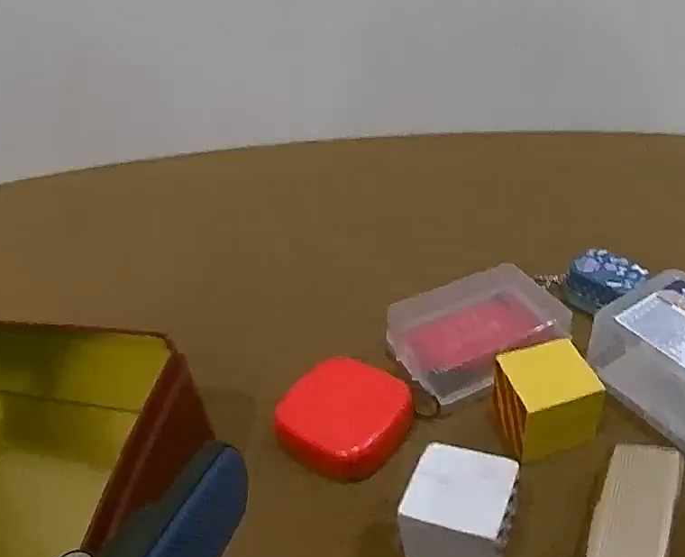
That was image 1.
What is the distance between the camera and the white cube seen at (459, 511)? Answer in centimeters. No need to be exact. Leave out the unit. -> 15
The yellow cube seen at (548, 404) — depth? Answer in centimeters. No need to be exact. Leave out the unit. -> 18
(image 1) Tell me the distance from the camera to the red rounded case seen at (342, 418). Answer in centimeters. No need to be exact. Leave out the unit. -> 20
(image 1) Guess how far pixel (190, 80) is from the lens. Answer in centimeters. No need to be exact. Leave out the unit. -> 45
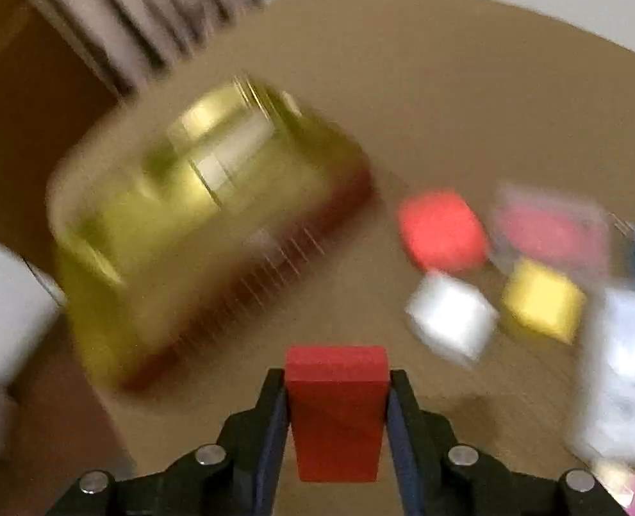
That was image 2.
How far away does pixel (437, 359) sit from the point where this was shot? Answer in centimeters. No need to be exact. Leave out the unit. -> 21
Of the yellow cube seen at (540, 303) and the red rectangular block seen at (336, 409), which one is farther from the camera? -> yellow cube
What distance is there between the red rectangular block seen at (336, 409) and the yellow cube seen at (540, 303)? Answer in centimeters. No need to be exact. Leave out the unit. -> 13
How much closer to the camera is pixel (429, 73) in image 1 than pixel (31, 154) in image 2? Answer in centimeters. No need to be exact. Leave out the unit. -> 36
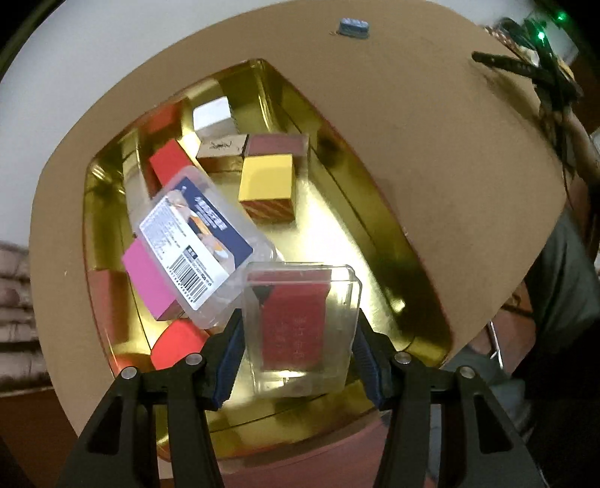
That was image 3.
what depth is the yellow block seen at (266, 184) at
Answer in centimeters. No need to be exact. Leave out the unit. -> 12
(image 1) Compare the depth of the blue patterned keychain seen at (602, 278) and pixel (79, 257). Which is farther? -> pixel (79, 257)
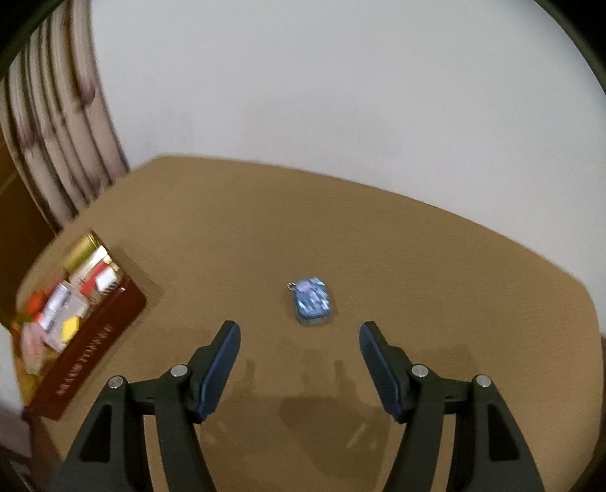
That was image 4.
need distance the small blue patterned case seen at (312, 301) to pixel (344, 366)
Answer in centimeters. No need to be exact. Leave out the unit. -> 7
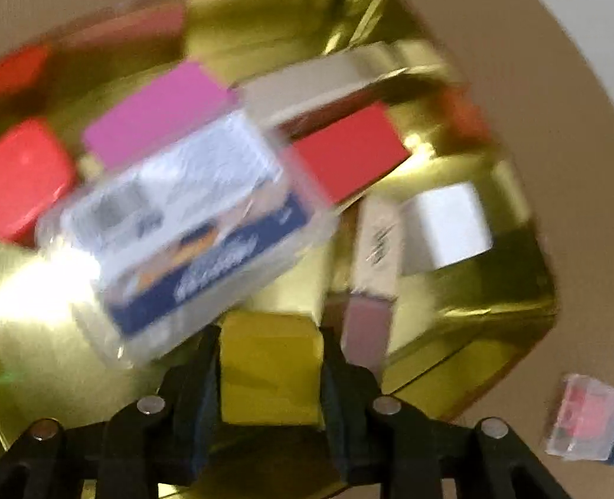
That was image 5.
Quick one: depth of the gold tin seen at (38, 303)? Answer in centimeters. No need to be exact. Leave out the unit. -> 12
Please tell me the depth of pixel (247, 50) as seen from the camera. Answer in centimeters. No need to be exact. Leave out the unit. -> 16
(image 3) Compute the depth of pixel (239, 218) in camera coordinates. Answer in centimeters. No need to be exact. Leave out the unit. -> 12
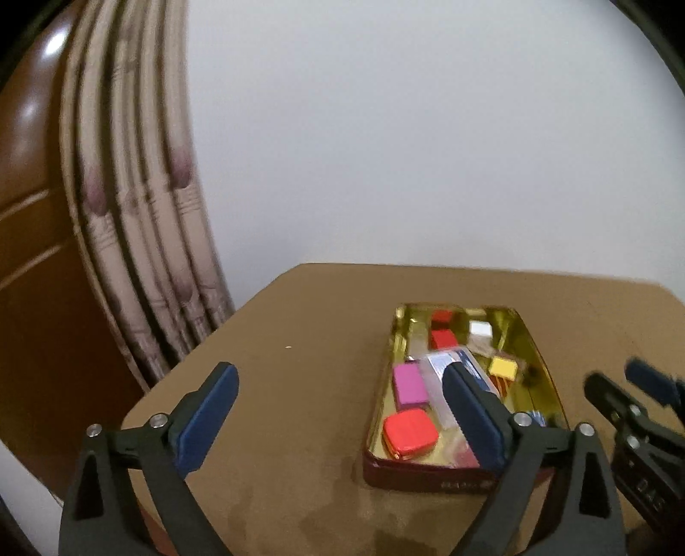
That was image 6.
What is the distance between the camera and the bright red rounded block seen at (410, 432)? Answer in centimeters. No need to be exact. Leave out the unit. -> 18
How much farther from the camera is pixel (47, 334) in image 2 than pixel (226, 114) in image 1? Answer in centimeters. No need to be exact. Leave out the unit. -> 73
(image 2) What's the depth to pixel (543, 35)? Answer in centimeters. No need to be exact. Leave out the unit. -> 32
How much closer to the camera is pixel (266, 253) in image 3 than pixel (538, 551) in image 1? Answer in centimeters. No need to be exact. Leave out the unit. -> 4
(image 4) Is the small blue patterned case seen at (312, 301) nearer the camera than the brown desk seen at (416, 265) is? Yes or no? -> Yes
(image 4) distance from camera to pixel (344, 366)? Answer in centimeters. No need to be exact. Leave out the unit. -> 20
